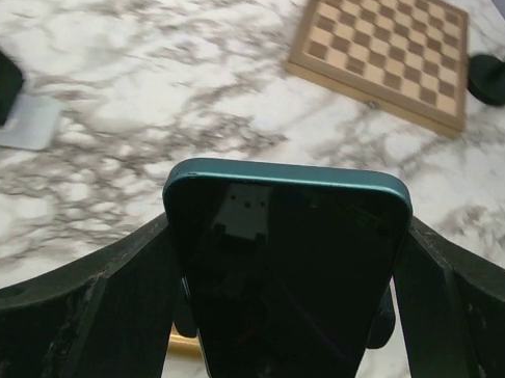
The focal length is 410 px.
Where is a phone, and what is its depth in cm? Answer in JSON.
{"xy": [291, 247], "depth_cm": 12.9}
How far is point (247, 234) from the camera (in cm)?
12.6
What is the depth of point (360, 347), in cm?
16.3
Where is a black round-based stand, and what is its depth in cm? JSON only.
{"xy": [493, 81], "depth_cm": 70.2}
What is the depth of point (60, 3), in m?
0.54
